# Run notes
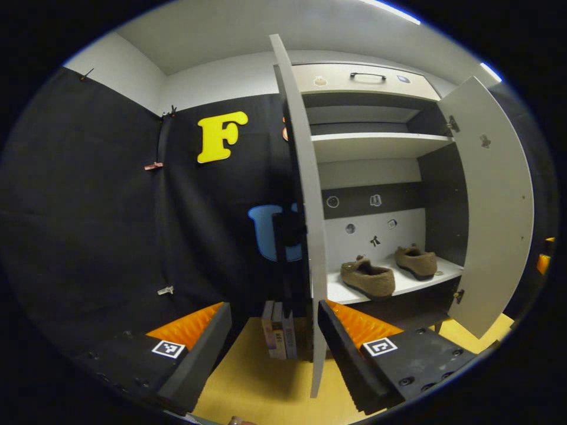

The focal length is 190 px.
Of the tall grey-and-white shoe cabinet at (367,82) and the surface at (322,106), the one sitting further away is the surface at (322,106).
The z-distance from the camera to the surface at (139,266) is 64.1 cm.
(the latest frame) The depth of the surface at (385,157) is 60.7 cm.
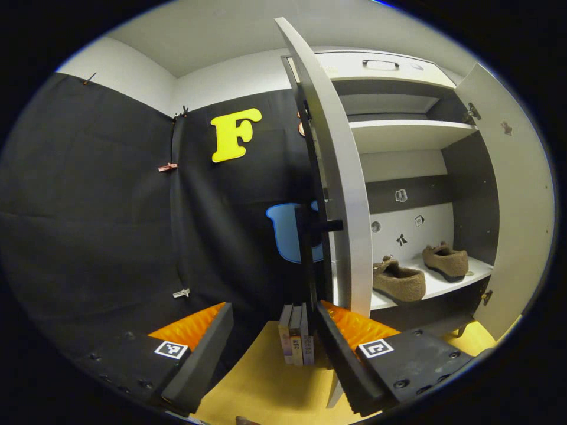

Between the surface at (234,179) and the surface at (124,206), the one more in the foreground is the surface at (124,206).
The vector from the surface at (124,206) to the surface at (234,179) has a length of 53.9 cm.
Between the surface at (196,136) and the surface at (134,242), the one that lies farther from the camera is the surface at (196,136).
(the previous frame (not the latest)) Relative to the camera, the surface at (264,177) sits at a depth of 91.2 cm.
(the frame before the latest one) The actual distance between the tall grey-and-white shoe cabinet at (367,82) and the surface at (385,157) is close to 32.0 cm.
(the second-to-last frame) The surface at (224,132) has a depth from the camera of 90.4 cm.
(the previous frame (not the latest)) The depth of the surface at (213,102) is 90.9 cm.
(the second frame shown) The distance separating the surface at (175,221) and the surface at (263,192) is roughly 48.6 cm.
